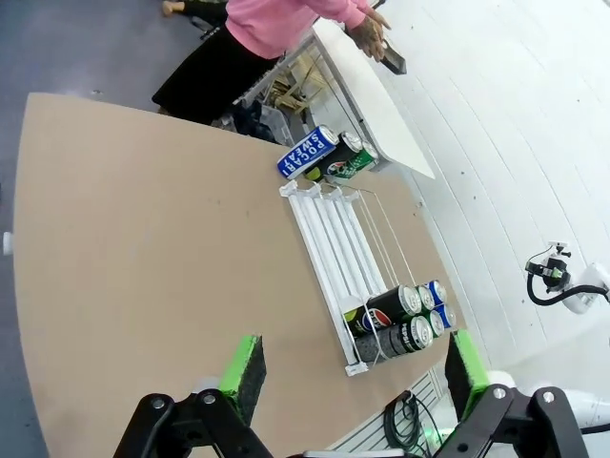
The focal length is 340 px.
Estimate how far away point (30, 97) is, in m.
0.36
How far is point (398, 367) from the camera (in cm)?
68.9
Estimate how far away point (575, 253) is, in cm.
143.8
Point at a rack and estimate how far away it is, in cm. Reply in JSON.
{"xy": [350, 276], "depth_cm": 69.7}
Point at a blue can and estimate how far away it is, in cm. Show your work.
Pixel: (320, 140)
Endpoints: (281, 174), (332, 132)
Apparent span = √((332 − 281)² + (174 − 132)²) = 66 px
Actual span ≈ 13.6 cm
Distance = focal length × actual span / apparent span = 340 × 13.6 / 66 = 70.1 cm
